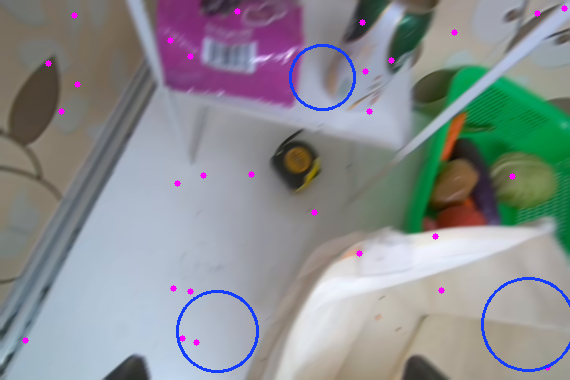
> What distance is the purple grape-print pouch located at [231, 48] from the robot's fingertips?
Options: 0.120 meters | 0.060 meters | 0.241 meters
0.241 meters
